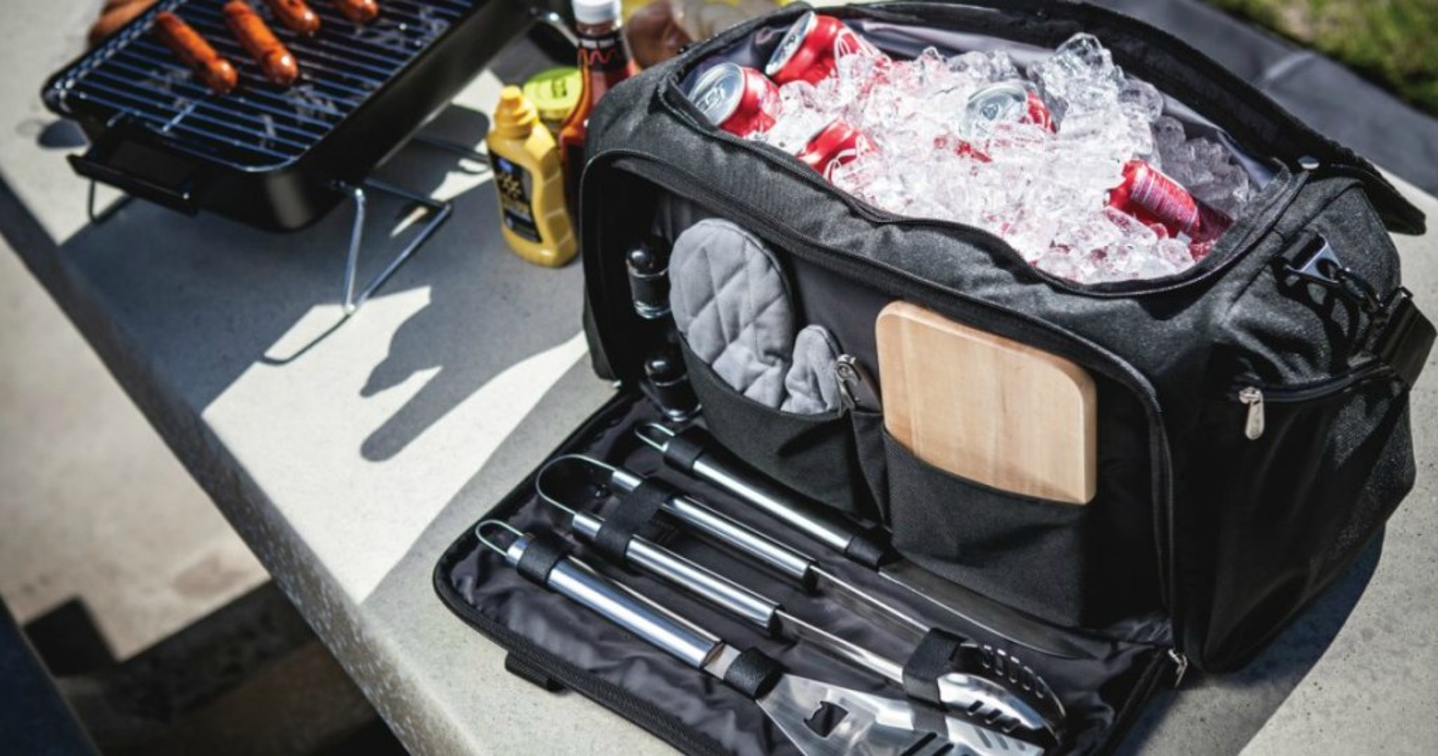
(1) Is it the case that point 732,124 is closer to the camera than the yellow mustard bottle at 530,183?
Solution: yes
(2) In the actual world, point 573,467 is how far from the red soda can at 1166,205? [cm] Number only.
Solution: 49.5
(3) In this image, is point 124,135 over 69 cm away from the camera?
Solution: yes
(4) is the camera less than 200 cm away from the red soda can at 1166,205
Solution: yes
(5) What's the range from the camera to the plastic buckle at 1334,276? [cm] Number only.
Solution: 124.3
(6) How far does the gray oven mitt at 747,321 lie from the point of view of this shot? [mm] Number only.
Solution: 1420
